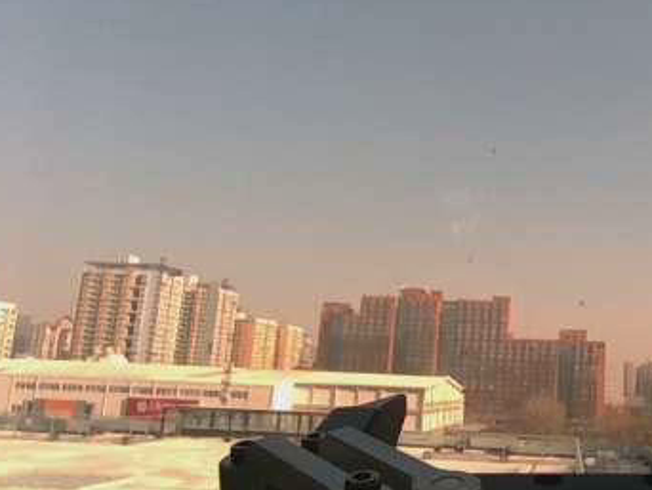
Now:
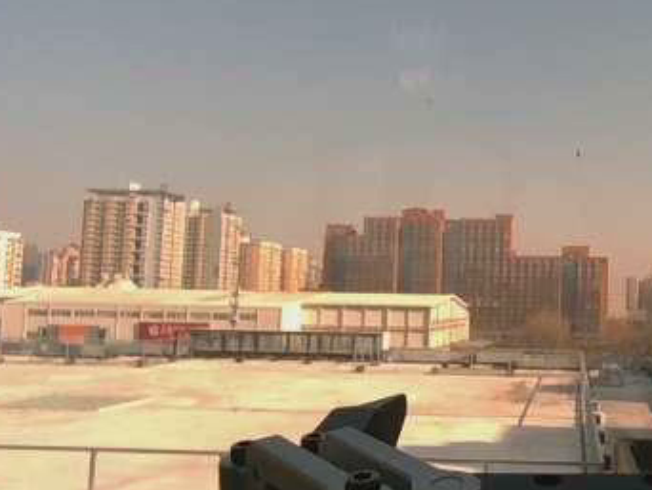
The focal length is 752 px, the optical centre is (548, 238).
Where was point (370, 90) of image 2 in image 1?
[375, 172]
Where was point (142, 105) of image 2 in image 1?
[145, 179]
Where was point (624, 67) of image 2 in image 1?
[625, 157]
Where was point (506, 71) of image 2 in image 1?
[510, 157]
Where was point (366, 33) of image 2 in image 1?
[374, 116]
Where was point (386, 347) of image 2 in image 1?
hidden
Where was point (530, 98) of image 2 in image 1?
[533, 184]
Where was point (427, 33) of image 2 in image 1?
[434, 118]
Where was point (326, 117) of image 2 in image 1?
[330, 196]
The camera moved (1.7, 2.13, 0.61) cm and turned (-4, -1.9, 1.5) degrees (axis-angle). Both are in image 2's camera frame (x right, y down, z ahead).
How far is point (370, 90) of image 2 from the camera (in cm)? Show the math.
Match in image 1: (375, 172)
Lens distortion: small
Corrected for the turn = (375, 172) rotated by (4, 1.9, -1.5) degrees = (397, 124)
Shift in y = 124 - 90 = 34 px
Pixels from centre = 124 - 238 = -114 px
Depth = (focal length × move down - pixels from centre × move ahead) / shift = (752 × 2.13 - (-114) × 0.61) / 34 = (1601.76 - (-69.54)) / 34 = 1671.3 / 34 = 49.2 cm
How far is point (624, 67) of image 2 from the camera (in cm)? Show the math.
Match in image 1: (625, 157)
Lens distortion: small
Corrected for the turn = (625, 157) rotated by (4, 1.9, -1.5) degrees = (648, 101)
Shift in y = 101 - 67 = 34 px
Pixels from centre = 101 - 238 = -137 px
Depth = (focal length × move down - pixels from centre × move ahead) / shift = (752 × 2.13 - (-137) × 0.61) / 34 = (1601.76 - (-83.57)) / 34 = 1685.33 / 34 = 49.6 cm
